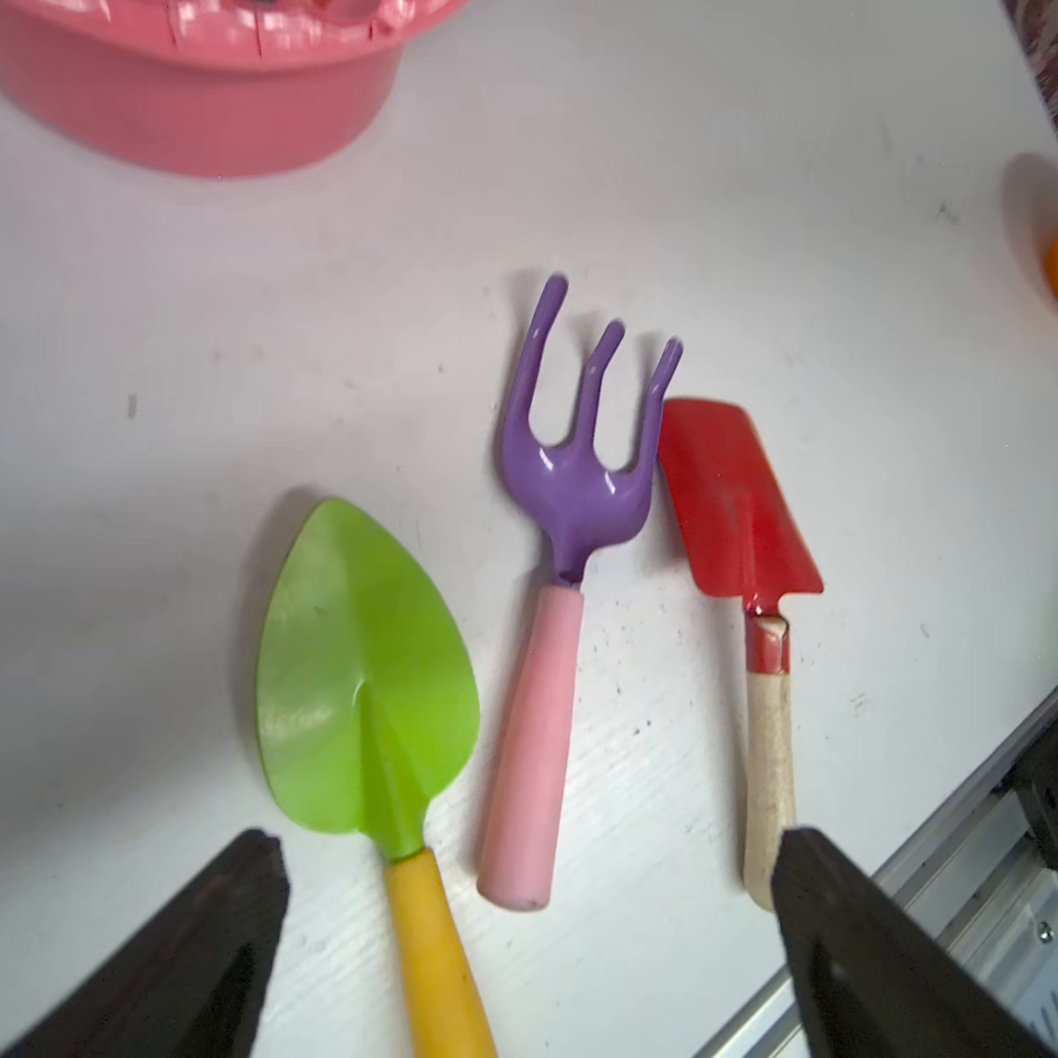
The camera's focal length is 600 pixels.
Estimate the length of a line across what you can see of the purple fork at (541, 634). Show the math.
Real span: about 20.6 cm
Endpoints: (487, 898), (603, 334)
Apparent span = sqrt((603 - 487)^2 + (898 - 334)^2) = 576 px
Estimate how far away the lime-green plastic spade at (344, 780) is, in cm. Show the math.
Real span: about 6.0 cm
Endpoints: (269, 784), (454, 775)
Apparent span = sqrt((454 - 269)^2 + (784 - 775)^2) = 185 px
Depth = focal length * real span / apparent span = 600 * 6.0 / 185 = 19.5 cm
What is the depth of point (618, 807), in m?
0.236
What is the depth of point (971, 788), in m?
0.312
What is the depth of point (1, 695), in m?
0.170
